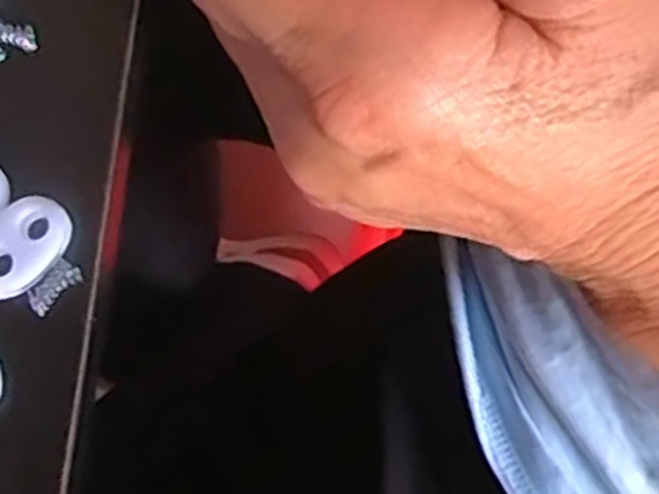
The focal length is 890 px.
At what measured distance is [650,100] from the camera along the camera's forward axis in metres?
0.144

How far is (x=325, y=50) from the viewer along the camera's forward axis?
13.8cm

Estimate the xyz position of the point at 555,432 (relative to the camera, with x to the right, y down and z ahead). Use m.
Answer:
(0.074, 0.061, 0.296)

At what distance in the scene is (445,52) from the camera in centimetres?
13.6

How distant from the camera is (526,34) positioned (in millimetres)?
137

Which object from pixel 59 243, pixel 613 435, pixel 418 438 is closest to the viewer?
pixel 59 243

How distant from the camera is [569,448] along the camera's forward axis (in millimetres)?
295

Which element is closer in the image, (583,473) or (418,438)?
(583,473)

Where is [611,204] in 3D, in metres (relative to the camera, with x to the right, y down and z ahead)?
(0.049, -0.008, 0.158)

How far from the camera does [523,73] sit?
138 millimetres

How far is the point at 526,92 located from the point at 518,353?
16.2 cm

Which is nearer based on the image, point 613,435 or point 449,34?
point 449,34

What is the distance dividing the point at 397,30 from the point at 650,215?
5.8 cm

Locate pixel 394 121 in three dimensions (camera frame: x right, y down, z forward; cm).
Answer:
(1.0, -2.0, 14.0)

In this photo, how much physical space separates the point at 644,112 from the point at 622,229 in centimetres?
2.5

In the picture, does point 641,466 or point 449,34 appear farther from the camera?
point 641,466

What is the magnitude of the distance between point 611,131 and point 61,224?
108mm

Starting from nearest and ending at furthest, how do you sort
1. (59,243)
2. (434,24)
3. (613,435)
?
(434,24)
(59,243)
(613,435)

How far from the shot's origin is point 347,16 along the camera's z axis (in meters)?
0.136

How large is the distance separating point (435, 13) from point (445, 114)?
1.5cm

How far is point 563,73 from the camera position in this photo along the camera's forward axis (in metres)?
0.139

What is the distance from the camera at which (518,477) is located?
0.992 ft

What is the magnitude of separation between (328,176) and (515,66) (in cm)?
3.8
